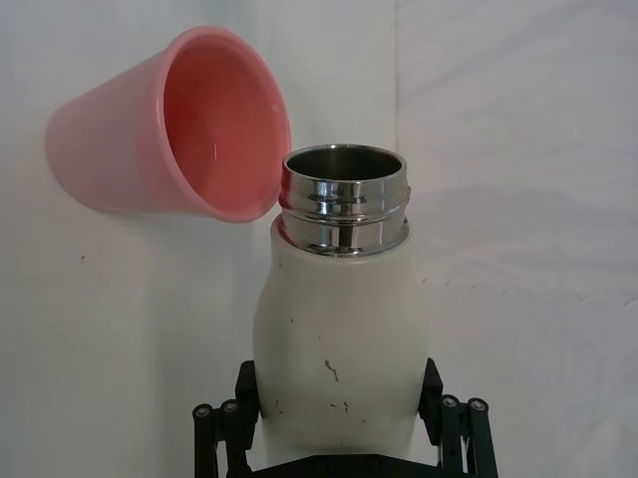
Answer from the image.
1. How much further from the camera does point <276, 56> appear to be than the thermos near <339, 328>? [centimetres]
17.8 centimetres.
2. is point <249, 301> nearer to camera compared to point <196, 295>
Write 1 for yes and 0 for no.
0
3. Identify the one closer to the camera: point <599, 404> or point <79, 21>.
Point <79, 21>.
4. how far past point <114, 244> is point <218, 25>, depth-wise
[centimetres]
6.3 centimetres.
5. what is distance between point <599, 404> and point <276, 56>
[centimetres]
47.3 centimetres.
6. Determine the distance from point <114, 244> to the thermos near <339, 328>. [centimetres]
12.5 centimetres.
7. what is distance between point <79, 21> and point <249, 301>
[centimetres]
17.9 centimetres.
